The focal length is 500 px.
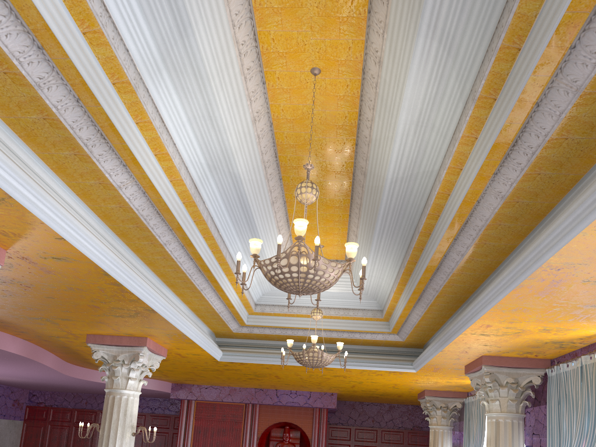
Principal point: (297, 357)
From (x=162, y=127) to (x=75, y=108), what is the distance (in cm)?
86

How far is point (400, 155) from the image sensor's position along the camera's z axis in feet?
15.7

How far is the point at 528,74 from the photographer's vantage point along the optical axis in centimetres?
296

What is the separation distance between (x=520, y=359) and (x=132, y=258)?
19.5 feet

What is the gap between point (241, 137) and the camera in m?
4.90

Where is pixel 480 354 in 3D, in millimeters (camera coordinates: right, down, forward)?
(2882, -44, 7872)

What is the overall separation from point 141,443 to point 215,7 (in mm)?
15353

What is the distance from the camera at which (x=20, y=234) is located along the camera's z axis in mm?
4222

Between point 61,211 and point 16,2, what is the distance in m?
1.56

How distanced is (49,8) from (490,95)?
2.80 metres

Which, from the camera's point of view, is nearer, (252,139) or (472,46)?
(472,46)

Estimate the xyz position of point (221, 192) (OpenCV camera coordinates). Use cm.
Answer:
(-88, -188, 570)

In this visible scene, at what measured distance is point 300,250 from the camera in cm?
378

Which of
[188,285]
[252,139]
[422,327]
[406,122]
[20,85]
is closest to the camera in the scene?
[20,85]

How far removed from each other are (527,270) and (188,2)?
3.33 meters

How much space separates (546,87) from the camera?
3.04 meters

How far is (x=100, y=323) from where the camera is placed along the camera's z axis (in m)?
7.46

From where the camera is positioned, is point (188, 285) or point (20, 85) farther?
point (188, 285)

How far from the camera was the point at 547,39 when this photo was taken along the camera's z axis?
2709mm

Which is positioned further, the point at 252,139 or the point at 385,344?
the point at 385,344

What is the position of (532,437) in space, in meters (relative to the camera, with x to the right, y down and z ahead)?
(3.98, 1.36, 8.46)

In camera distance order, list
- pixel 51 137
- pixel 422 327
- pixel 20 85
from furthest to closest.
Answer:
pixel 422 327 → pixel 51 137 → pixel 20 85

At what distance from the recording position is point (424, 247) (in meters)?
6.00
